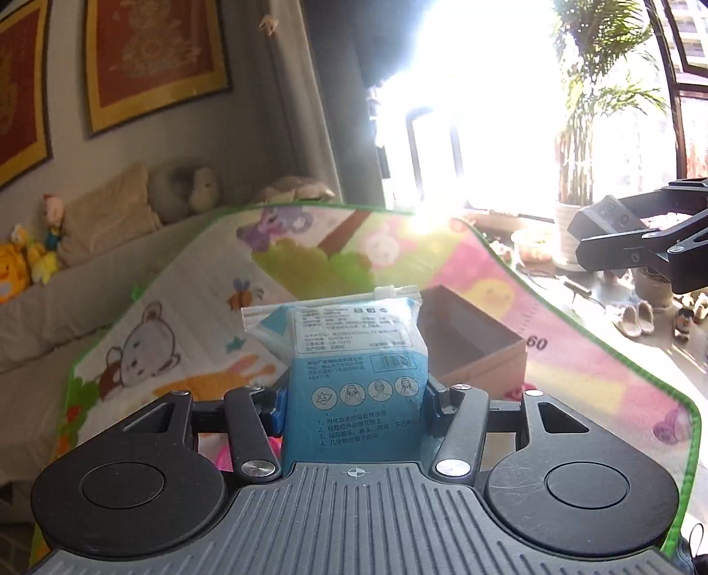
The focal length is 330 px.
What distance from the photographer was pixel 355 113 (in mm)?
1169

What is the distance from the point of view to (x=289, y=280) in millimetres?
645

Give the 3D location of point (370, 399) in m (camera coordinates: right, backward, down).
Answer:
(0.005, -0.116, 0.039)

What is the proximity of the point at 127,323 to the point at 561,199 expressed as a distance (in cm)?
211.2

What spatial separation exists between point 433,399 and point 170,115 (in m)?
1.553

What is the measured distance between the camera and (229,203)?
1.337 metres

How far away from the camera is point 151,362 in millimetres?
613

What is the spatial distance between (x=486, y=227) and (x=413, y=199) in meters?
1.212

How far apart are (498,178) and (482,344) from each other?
247.4 centimetres

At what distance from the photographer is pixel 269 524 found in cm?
4.4

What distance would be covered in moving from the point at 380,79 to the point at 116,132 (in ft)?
4.943

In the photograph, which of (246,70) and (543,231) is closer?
(246,70)

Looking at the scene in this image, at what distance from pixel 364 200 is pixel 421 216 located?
62.5cm

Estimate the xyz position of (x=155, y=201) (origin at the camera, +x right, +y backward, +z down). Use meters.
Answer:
(-0.791, -1.104, -0.358)

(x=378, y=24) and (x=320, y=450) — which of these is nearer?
(x=320, y=450)

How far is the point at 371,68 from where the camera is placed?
5.146ft

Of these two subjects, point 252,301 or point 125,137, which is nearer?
point 252,301

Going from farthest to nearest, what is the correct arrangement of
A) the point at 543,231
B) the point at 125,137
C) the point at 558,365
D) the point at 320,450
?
1. the point at 543,231
2. the point at 125,137
3. the point at 558,365
4. the point at 320,450

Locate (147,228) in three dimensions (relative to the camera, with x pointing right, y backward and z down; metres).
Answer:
(-0.802, -1.073, -0.247)

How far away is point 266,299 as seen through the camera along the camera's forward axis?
25.19 inches

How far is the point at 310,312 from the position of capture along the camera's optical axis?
14.1cm

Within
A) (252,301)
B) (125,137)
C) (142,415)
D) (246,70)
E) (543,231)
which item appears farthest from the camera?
(543,231)

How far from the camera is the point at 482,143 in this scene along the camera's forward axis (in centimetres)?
239.4
